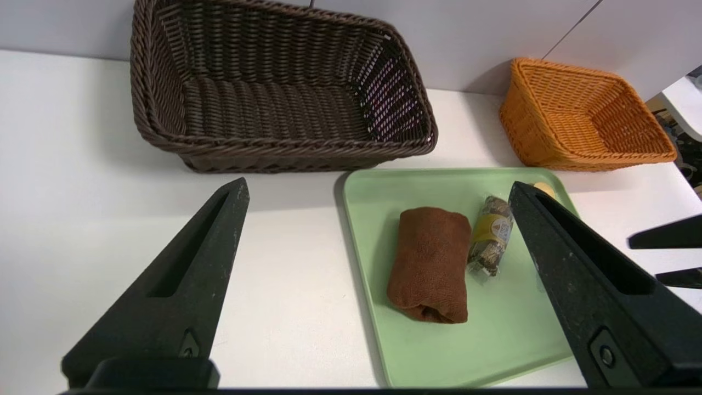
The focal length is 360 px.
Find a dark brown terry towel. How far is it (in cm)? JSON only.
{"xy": [428, 275], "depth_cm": 35.0}
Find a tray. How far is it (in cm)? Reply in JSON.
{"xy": [476, 353], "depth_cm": 39.0}
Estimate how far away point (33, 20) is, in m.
0.361
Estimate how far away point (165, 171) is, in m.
0.374
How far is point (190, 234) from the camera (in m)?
0.090
